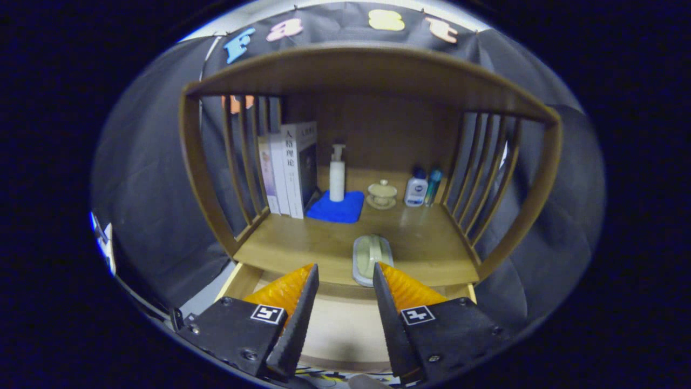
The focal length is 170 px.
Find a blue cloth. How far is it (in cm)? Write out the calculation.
Pixel: (339, 212)
Edge pixels: (311, 206), (362, 207)
Apparent span = sqrt((362 - 311)**2 + (207 - 206)**2) = 51 px
Physical span ~ 14.0 cm
Distance from the camera = focal length * physical span / apparent span = 170 * 14.0 / 51 = 46.7 cm
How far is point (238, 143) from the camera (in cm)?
77.3
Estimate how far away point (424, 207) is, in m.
0.52
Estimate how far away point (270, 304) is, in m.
0.07
